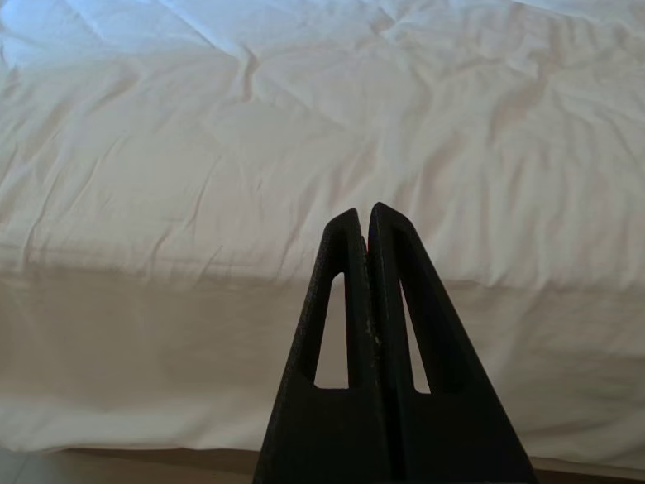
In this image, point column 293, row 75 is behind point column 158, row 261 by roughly 145 mm.
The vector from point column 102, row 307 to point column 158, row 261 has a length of 79 mm.
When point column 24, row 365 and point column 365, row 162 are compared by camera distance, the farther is point column 24, row 365.
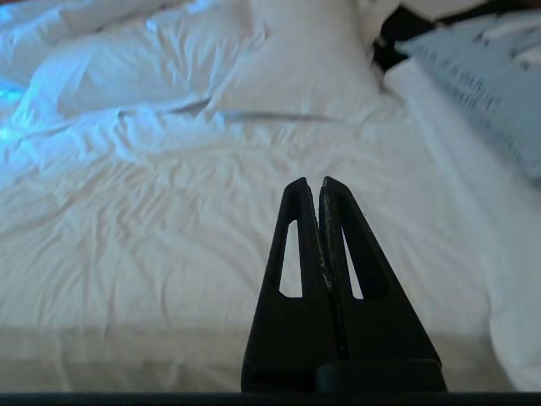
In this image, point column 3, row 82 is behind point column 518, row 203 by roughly 862 mm.
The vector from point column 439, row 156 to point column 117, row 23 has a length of 1367 mm.
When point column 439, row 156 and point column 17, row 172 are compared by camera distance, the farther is point column 17, row 172.
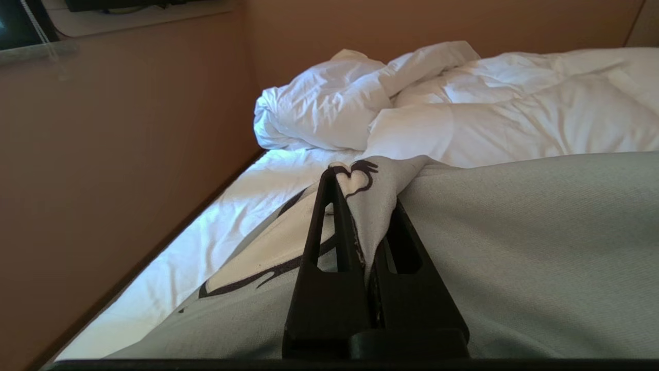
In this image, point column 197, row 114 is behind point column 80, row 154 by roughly 643 mm.
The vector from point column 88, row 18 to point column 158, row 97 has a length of 447 mm.
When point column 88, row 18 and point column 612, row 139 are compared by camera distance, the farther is point column 88, row 18.
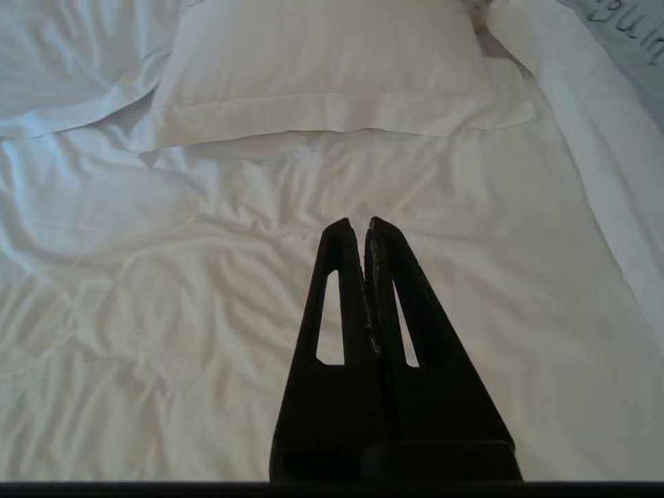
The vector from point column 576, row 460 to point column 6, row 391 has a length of 551 mm.
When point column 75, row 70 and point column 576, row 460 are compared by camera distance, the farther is point column 75, row 70.
